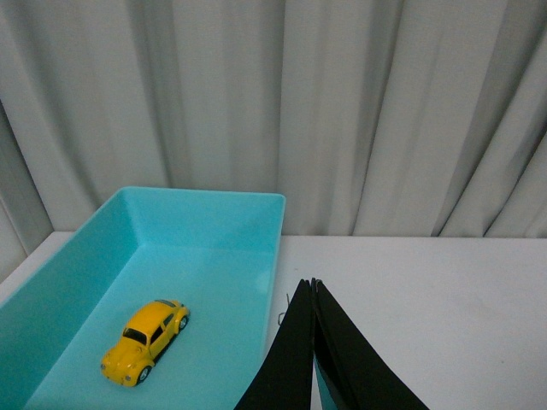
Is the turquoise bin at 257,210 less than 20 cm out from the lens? no
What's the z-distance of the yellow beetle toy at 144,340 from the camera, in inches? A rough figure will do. 14 in
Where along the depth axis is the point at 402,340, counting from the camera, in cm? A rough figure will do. 40 cm
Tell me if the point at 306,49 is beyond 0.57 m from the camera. no
